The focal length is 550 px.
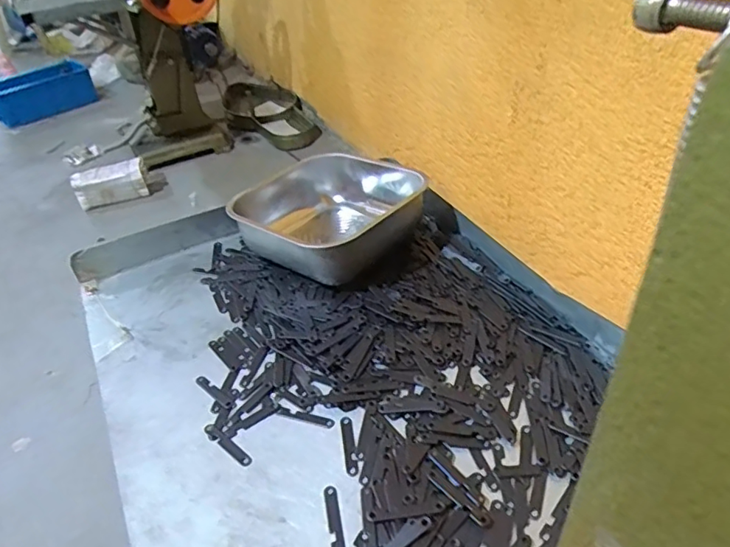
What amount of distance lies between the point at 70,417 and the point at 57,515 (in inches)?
10.67

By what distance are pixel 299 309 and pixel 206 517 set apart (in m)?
0.211

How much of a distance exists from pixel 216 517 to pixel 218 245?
1.095ft

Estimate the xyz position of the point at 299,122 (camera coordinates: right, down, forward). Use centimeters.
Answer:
(-33.9, -77.7, 283.2)

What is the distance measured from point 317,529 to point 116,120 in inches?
106.64

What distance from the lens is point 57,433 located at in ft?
4.820

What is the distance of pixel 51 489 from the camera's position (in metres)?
1.363

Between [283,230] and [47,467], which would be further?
[47,467]

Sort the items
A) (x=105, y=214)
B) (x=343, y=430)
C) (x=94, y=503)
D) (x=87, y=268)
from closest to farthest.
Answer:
1. (x=343, y=430)
2. (x=87, y=268)
3. (x=94, y=503)
4. (x=105, y=214)

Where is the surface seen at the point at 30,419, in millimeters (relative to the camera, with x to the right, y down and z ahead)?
(-919, 400, 1516)

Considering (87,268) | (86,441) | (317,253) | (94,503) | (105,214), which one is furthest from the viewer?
(105,214)

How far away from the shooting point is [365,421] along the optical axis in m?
0.434

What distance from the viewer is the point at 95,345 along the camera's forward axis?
53.1 centimetres

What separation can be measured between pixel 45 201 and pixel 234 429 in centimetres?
217.3

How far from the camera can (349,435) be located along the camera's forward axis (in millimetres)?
430

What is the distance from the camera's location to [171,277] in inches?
23.77

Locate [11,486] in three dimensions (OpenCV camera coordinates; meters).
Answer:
(-0.904, 0.544, 1.411)

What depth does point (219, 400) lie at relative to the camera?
0.465 meters

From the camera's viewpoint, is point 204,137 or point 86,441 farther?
point 204,137

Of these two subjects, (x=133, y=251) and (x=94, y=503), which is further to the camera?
(x=94, y=503)

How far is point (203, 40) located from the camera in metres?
2.364

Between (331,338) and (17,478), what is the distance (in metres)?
1.328

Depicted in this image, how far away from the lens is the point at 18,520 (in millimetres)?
1375
